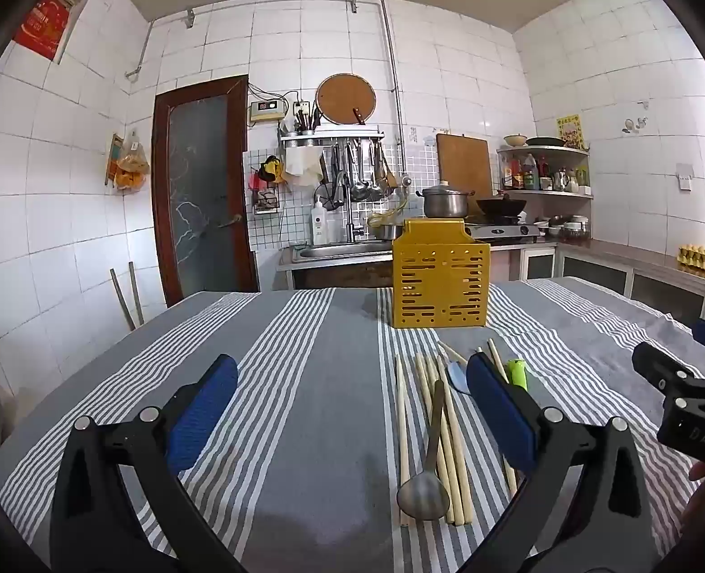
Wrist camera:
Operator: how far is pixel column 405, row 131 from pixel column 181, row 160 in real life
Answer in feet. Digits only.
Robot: 4.6
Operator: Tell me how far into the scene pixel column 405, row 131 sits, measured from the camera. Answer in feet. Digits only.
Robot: 5.0
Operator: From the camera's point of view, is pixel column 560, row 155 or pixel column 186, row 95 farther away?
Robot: pixel column 560, row 155
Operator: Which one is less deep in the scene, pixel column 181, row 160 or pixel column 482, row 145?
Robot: pixel column 181, row 160
